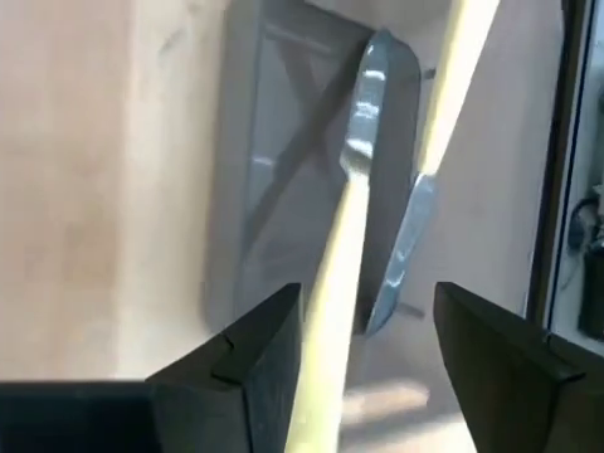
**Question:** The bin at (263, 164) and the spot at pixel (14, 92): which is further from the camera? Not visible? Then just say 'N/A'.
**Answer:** bin at (263, 164)

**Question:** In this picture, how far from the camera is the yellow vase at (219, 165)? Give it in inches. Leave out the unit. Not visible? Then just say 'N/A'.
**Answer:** N/A

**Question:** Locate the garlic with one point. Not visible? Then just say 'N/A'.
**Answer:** N/A

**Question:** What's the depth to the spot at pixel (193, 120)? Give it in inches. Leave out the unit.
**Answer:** 7.2

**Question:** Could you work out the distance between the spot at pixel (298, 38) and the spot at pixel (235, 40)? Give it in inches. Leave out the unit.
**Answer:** 1.3

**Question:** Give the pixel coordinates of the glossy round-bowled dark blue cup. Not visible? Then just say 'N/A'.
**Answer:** N/A

